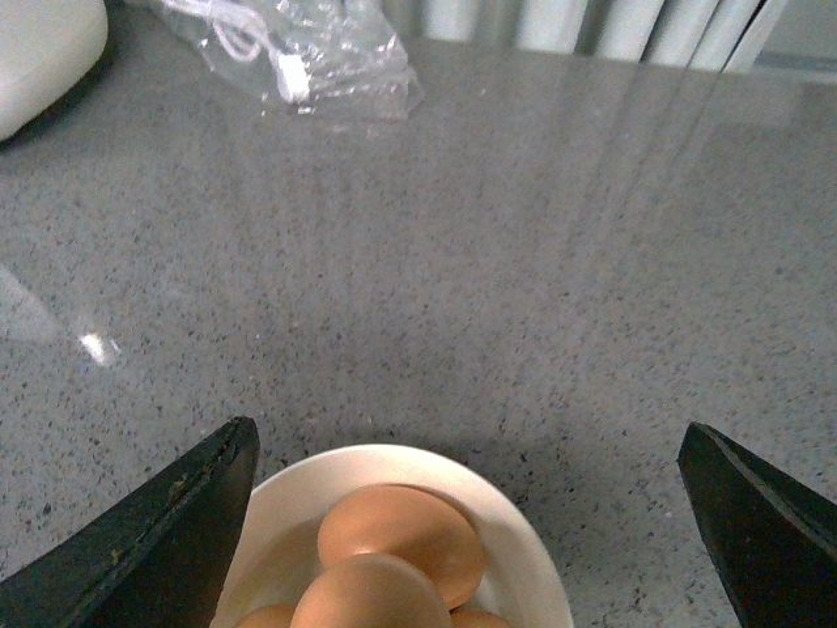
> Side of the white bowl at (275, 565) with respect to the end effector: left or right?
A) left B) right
A)
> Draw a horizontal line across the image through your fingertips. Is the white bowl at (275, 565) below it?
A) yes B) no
A)
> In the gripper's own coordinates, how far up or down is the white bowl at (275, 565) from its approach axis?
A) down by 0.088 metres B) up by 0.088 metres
A)
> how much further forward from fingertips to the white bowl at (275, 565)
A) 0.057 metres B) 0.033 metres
B)
